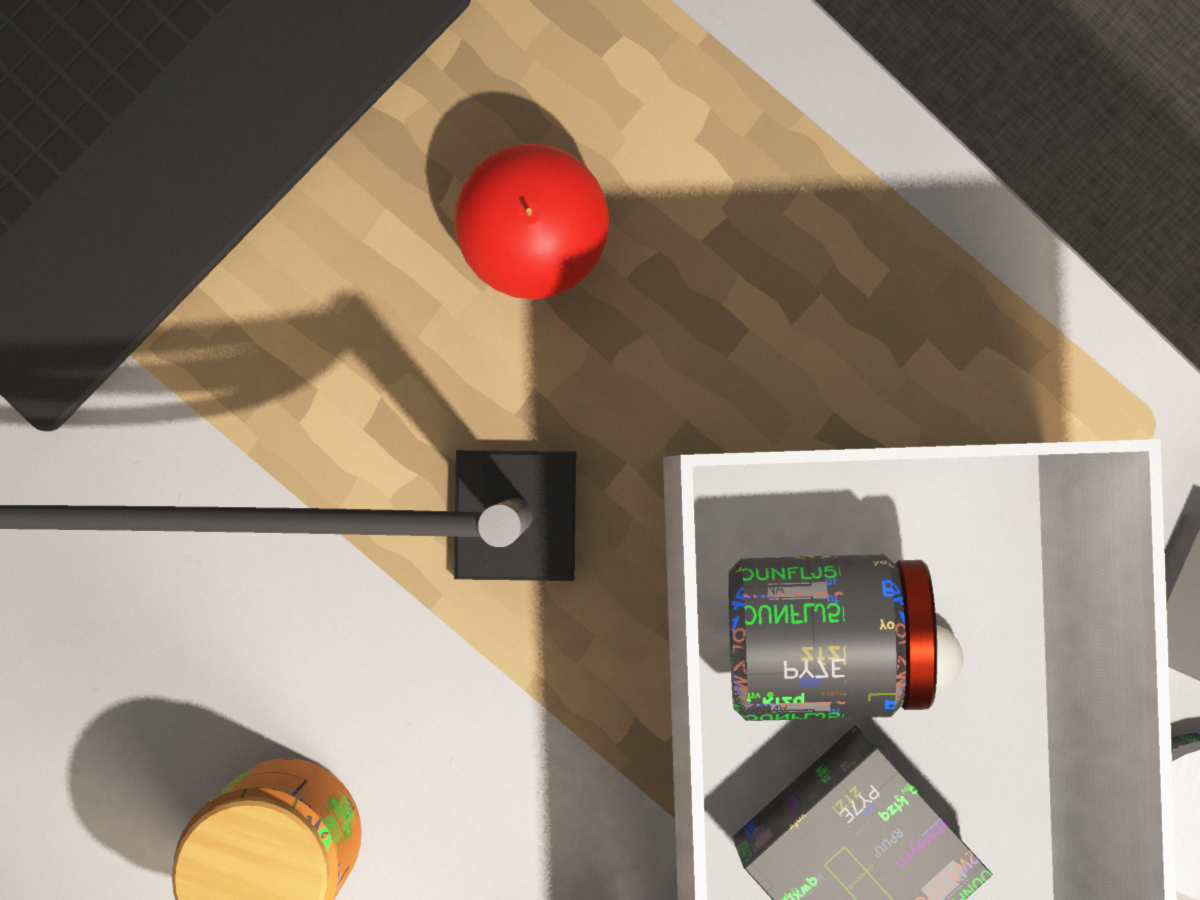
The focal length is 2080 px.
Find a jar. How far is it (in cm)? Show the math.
Position in the image: (831, 637)
Endpoints: (729, 640), (936, 634)
Size in pixels = √((936 - 729)² + (640 - 634)²) = 207 px
True size ≈ 9.7 cm
Depth = focal length · true size / size in pixels = 2080 · 9.7 / 207 = 97.5 cm
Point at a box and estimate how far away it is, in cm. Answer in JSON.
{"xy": [856, 835], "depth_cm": 99.8}
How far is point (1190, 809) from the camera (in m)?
1.051
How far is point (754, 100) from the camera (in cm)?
108.7
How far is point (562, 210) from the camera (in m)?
1.017
